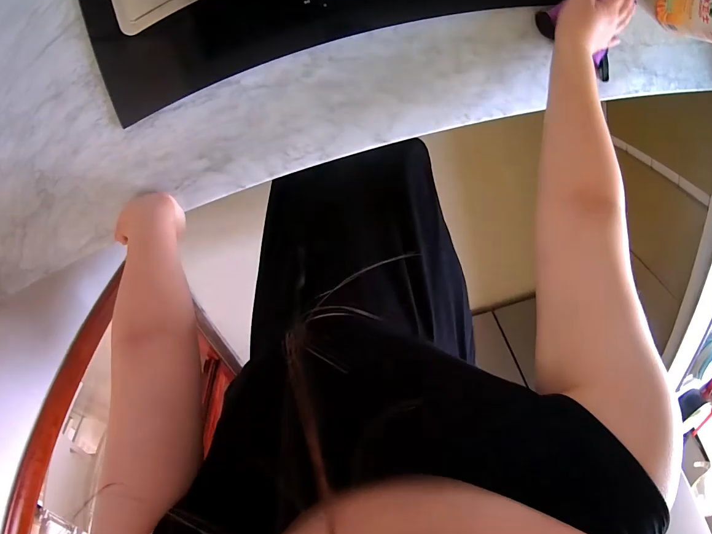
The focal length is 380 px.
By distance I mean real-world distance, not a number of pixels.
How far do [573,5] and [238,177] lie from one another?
1.576 feet

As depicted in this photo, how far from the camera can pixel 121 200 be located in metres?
0.480

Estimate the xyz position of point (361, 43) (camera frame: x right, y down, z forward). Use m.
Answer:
(0.003, -0.263, 0.386)

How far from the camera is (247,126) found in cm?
43.4

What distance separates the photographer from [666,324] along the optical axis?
39.88 inches

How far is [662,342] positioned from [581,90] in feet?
4.163

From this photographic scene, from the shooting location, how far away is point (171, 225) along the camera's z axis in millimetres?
426

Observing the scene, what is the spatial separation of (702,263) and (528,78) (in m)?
0.834

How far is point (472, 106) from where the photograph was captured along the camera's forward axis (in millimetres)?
437

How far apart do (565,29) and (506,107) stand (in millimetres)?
141

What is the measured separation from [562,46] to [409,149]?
0.520 meters

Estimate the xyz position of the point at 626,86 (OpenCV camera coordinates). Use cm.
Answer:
(40.7, -27.6, 41.1)

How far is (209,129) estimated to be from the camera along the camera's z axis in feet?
1.415

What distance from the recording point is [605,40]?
339 millimetres

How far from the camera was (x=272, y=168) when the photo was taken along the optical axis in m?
0.467

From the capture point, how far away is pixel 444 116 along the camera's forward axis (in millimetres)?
447

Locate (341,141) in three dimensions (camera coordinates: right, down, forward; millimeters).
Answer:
(-19, -158, 457)
